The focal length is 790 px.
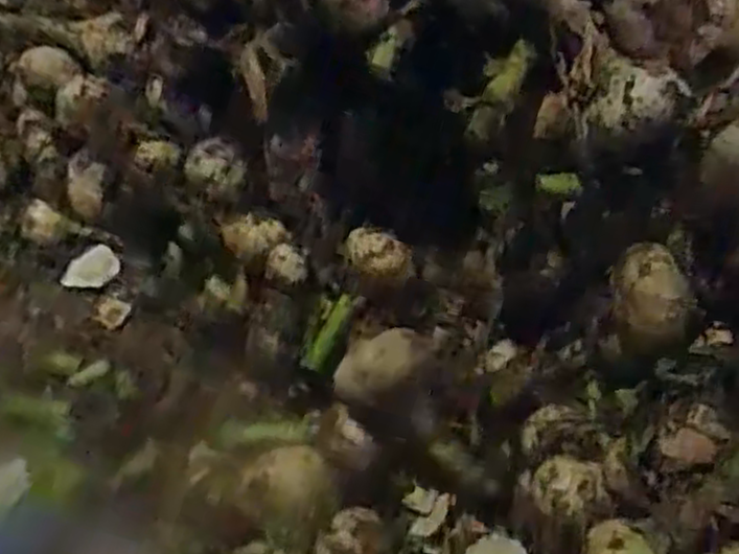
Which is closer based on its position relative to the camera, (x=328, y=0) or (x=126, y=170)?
(x=328, y=0)

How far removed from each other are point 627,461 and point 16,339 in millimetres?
474

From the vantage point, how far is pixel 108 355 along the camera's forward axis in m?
0.604

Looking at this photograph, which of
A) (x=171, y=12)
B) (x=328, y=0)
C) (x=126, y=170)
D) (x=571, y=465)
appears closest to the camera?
(x=571, y=465)

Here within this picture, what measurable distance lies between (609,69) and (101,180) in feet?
1.506

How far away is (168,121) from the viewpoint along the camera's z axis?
602mm

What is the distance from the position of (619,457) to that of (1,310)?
19.70 inches

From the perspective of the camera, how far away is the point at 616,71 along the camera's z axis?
0.348 meters

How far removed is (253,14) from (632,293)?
0.887ft

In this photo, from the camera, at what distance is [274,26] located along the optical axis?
0.463 meters

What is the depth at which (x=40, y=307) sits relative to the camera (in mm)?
652

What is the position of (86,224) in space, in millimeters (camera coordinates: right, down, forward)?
(-229, -44, 682)

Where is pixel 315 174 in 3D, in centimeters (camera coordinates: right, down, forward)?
(-3.4, -6.7, 52.1)

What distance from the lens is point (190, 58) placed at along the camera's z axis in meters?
0.525

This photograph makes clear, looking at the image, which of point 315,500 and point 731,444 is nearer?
point 731,444

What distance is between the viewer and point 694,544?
1.090 feet

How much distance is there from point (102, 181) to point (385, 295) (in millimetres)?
288

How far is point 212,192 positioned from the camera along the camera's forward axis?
55.4cm

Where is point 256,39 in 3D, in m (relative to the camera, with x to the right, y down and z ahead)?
(-0.063, -0.137, 0.463)

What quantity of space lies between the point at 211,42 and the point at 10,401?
29.3 centimetres

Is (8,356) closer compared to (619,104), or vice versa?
(619,104)

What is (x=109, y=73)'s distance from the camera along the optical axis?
692 mm

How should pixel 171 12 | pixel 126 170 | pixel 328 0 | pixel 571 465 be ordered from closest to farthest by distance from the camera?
pixel 571 465
pixel 328 0
pixel 171 12
pixel 126 170
